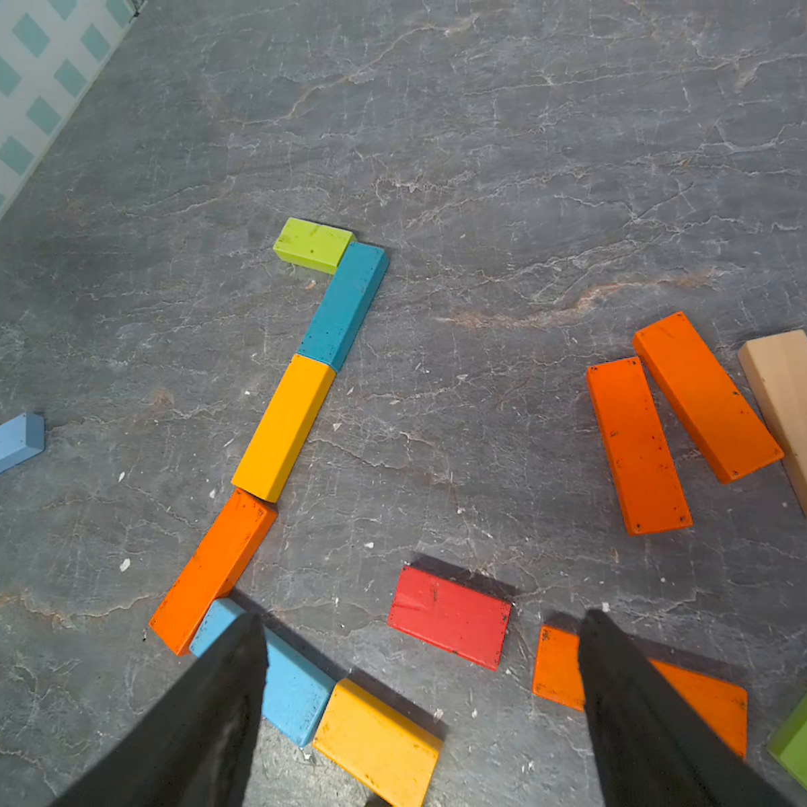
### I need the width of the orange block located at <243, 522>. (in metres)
Approximately 0.032 metres.

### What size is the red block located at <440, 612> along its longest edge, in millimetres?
Approximately 60 millimetres.

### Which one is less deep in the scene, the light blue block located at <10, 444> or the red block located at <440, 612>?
The red block.

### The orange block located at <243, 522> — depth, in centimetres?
Approximately 28.2 centimetres.

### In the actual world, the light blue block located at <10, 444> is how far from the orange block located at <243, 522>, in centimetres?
Approximately 21.8 centimetres.

